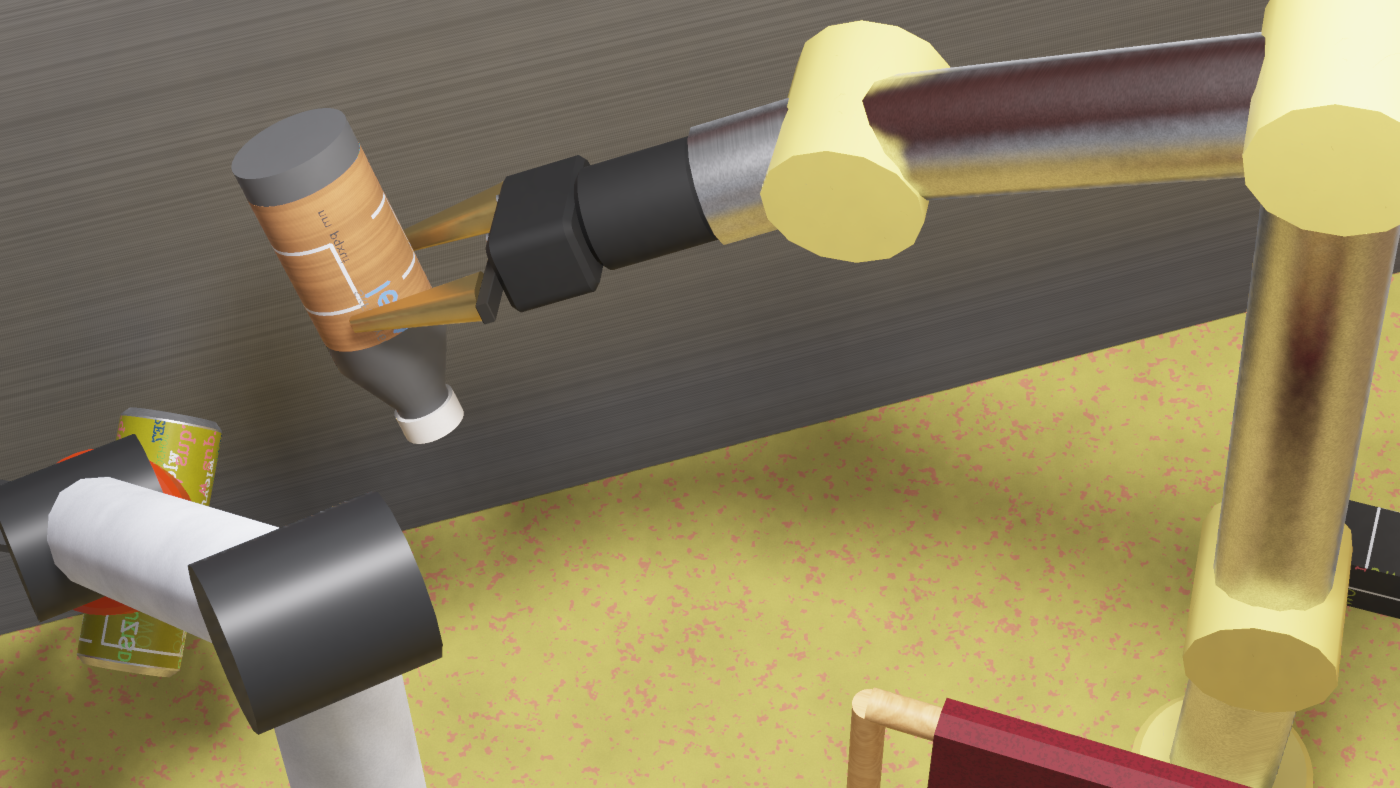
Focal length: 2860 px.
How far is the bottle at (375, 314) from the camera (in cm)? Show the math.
True span: about 16.7 cm
Edges: (277, 122), (439, 438)
Apparent span = sqrt((439 - 277)^2 + (438 - 122)^2) = 355 px
Distance = focal length * true span / apparent span = 2860 * 16.7 / 355 = 134.5 cm
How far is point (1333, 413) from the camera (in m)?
1.194
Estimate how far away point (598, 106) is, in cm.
146.4
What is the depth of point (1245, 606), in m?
1.315
